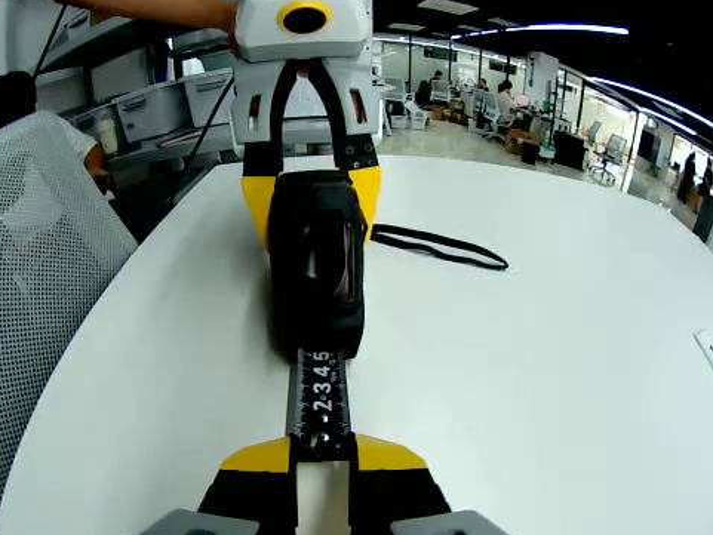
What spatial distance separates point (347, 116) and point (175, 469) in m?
0.21

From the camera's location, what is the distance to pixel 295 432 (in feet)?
0.38

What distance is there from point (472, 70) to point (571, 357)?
6616 mm

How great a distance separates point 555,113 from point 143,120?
525.8cm

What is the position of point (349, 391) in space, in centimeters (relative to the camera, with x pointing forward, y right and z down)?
(14.8, -0.3, 6.2)

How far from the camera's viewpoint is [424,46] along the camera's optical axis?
16.242 feet

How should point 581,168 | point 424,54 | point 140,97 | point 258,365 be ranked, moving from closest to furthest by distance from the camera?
1. point 258,365
2. point 140,97
3. point 581,168
4. point 424,54

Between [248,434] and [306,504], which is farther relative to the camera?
[248,434]

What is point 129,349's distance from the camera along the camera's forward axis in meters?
0.16

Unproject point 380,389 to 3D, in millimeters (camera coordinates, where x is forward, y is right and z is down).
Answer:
(150, 13, 61)

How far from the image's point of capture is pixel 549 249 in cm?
27.7

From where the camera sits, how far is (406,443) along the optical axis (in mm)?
125

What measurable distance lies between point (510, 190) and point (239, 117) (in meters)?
0.39

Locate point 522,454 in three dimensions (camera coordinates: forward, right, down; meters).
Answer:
(0.117, 0.083, 0.087)

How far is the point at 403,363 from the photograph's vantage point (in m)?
0.16

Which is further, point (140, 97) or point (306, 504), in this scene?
point (140, 97)

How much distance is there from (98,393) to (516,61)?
7009mm

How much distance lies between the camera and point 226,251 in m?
0.25

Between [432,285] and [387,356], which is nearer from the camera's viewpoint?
[387,356]

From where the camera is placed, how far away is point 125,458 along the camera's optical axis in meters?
0.10

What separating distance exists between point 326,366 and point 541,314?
0.16 meters

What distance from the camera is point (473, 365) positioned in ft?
0.53

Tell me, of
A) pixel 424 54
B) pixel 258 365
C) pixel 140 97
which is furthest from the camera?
pixel 424 54
